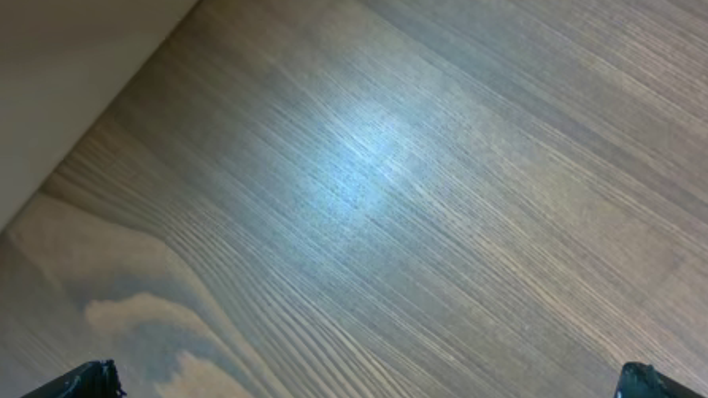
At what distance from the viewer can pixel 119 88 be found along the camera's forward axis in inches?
19.51

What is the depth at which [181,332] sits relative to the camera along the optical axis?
458 mm

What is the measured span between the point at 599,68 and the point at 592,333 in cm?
21.8

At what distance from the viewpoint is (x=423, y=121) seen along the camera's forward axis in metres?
0.445

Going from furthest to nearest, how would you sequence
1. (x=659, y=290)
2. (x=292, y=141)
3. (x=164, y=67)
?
(x=164, y=67), (x=292, y=141), (x=659, y=290)

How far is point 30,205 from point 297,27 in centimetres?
30.8

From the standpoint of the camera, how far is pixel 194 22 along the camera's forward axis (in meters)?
0.497

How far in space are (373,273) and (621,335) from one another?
0.202 metres

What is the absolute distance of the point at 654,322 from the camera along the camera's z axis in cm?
39.1

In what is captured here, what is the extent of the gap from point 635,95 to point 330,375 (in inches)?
13.52

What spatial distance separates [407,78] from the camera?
45.3 cm

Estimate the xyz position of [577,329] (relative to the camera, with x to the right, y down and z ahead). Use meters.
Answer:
(0.177, 0.103, 0.400)

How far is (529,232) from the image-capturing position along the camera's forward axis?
1.366ft

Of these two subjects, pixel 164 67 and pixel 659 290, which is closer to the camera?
pixel 659 290

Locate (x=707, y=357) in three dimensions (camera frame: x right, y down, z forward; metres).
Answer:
(0.271, 0.122, 0.381)

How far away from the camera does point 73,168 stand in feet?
1.637

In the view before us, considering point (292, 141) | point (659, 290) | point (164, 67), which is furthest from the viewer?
point (164, 67)

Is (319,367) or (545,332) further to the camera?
(319,367)

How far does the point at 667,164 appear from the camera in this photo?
40.6cm

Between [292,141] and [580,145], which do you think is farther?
[292,141]

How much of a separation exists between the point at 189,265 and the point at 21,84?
0.645 feet

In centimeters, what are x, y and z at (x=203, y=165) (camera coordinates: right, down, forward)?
(-13.6, -3.0, 47.5)

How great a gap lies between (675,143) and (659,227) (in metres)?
0.070
